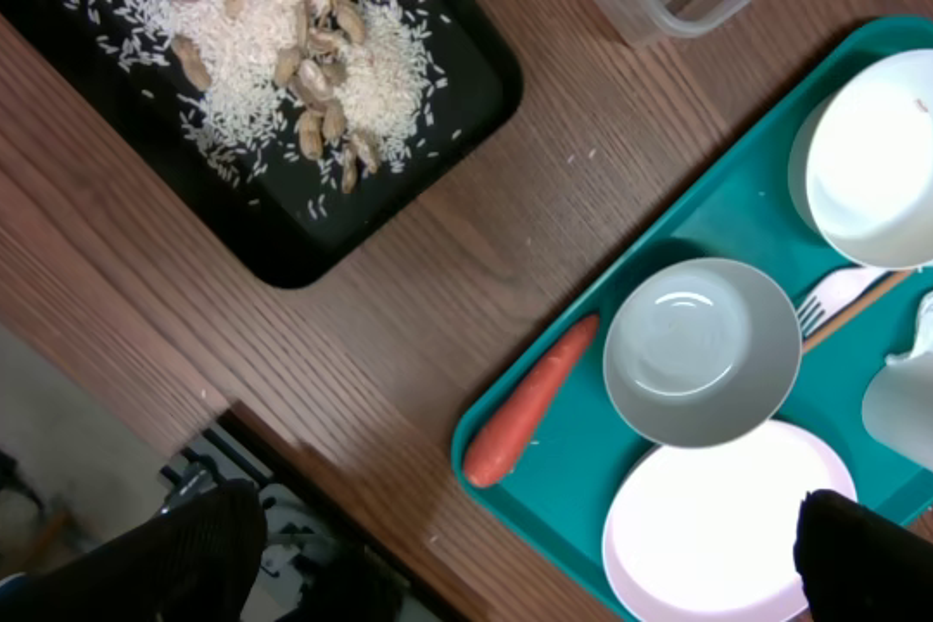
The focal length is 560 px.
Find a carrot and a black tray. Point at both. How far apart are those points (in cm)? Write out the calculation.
Carrot: at (493, 451), depth ≈ 36.0 cm
Black tray: at (285, 244), depth ≈ 34.4 cm
Offset across the image ≈ 18.2 cm
Depth offset = 36.0 - 34.4 = 1.6 cm
Total distance = √(offset across the image² + depth offset²) = √(18.2² + 1.6²) = 18.3 cm
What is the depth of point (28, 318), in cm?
34.7
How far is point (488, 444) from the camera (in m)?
0.361
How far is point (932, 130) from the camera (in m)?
0.340
